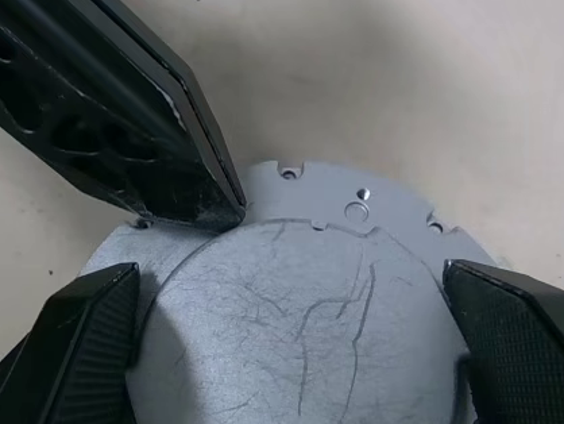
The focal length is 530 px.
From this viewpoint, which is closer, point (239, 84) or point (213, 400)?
point (213, 400)

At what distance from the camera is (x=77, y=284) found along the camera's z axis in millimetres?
83

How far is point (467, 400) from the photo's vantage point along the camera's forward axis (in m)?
0.09

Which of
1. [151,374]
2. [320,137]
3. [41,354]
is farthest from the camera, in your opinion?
[320,137]

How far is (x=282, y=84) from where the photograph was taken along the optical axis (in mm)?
169

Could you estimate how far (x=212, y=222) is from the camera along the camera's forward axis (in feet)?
0.33

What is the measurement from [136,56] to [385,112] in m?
0.10

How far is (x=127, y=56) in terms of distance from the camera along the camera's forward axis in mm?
85

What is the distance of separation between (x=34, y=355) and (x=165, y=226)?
0.04 metres

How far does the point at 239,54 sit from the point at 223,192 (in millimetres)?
88

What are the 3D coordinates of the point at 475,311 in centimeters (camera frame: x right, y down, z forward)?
(3.2, 1.6, 9.0)

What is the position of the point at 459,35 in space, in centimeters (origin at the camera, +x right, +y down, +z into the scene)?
(6.1, -6.0, 18.9)

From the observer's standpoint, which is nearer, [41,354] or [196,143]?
[41,354]

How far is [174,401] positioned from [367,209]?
5.1cm

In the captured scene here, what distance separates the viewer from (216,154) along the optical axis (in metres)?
0.10

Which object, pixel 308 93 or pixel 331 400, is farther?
pixel 308 93

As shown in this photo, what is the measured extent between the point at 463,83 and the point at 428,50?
16 millimetres

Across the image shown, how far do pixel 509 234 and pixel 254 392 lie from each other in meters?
0.10

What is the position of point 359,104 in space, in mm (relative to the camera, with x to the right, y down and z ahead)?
(24, -33, 169)

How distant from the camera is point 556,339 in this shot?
0.07 m

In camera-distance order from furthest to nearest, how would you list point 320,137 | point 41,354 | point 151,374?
point 320,137 → point 151,374 → point 41,354

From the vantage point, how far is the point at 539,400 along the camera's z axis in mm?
72

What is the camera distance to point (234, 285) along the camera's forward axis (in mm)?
95
